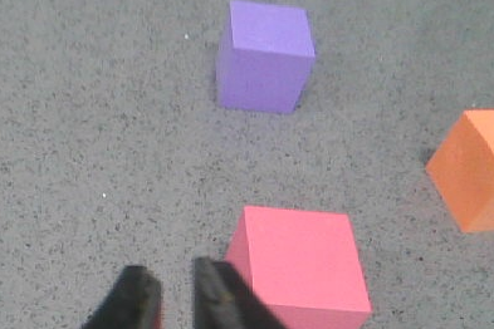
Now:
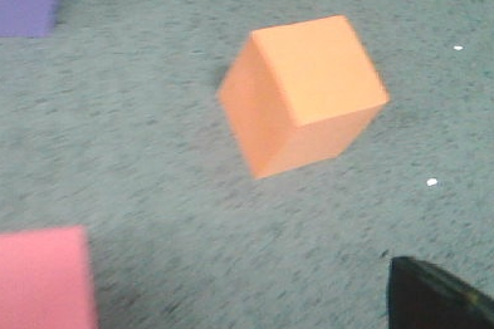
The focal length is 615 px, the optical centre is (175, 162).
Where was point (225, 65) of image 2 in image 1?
[429, 149]
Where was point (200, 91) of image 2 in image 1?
[410, 163]
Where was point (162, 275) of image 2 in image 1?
[389, 288]
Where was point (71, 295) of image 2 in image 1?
[345, 254]
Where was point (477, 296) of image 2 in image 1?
on the gripper
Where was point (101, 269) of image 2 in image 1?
hidden
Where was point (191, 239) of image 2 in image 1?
[411, 266]
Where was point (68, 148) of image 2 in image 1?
[310, 188]
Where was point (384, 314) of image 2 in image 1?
out of view
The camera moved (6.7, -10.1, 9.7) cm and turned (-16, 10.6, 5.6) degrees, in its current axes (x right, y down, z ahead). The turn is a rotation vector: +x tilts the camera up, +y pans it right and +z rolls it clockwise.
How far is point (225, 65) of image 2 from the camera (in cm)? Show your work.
In image 1: (429, 149)
Lens distortion: small
With the camera's turn undone = (429, 149) rotated by (16, -10.6, -5.6) degrees = (302, -42)
Shift in y = -42 − 65 = -107 px
Pixels from centre = -42 − 162 = -204 px
Depth = (focal length × move down − pixels from centre × move ahead) ÷ shift = (615 × (-10.1) − (-204) × 9.7) ÷ (-107) = (-6211.5 − (-1978.8)) ÷ (-107) = -4232.7 ÷ (-107) = 39.6 cm
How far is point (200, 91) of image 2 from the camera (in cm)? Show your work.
In image 1: (410, 163)
Lens distortion: small
With the camera's turn undone = (410, 163) rotated by (16, -10.6, -5.6) degrees = (284, -27)
Shift in y = -27 − 91 = -118 px
Pixels from centre = -27 − 162 = -189 px
Depth = (focal length × move down − pixels from centre × move ahead) ÷ shift = (615 × (-10.1) − (-189) × 9.7) ÷ (-118) = (-6211.5 − (-1833.3)) ÷ (-118) = -4378.2 ÷ (-118) = 37.1 cm
